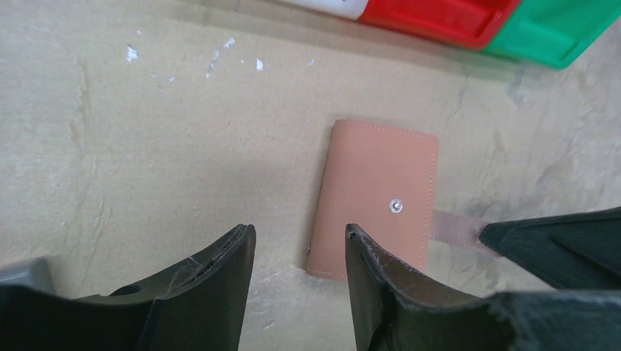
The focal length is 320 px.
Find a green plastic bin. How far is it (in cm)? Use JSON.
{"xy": [551, 29], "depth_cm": 27.1}
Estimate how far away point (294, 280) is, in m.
0.209
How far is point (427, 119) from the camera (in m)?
0.264
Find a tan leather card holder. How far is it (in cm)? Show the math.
Position in the image: (378, 184)
Edges: (320, 195), (431, 214)
Span in pixels = sqrt((431 - 320)**2 + (214 - 195)**2) = 113 px
Physical span ~ 7.5 cm
Distance from the camera = focal length * physical span / span in pixels = 320 * 7.5 / 113 = 21.2 cm
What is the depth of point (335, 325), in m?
0.223
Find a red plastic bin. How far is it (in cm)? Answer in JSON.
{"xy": [462, 22], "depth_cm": 22.8}
